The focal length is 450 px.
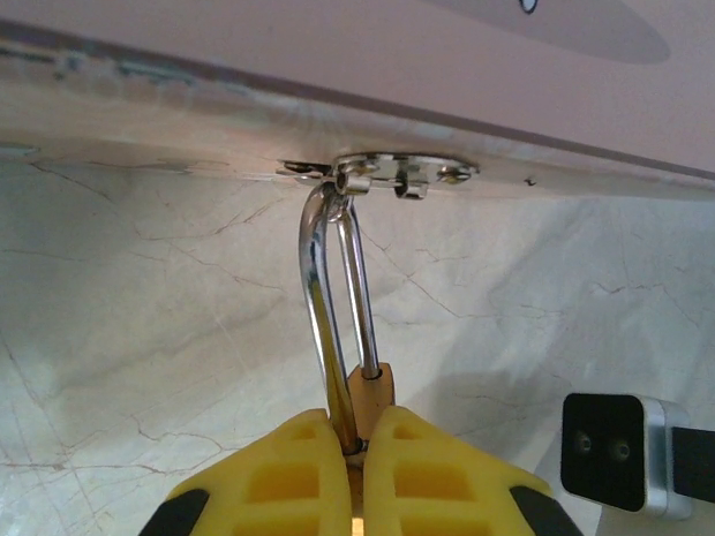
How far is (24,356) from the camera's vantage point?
0.341 feet

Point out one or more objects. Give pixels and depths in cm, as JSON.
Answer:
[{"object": "pink tin", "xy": [336, 37], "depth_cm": 4.3}]

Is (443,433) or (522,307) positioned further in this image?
(522,307)

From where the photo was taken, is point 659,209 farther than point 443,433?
Yes

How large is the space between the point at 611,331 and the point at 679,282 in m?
0.073

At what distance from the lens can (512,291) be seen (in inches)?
7.52

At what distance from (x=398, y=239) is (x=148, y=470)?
0.103 m

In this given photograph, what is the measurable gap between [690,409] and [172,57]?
1.190 ft

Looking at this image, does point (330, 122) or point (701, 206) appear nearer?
point (330, 122)

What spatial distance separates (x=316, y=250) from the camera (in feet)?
0.249

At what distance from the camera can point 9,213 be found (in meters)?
0.100

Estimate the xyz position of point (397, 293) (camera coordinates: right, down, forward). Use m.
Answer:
(0.014, 0.009, 0.159)

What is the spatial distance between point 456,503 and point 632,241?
0.226 metres

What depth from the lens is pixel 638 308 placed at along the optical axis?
0.810 feet

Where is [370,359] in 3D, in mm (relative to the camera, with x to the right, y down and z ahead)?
(3, 20, 97)

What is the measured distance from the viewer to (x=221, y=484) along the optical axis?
0.209 ft

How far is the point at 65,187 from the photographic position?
0.344 feet

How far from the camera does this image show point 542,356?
20.6cm
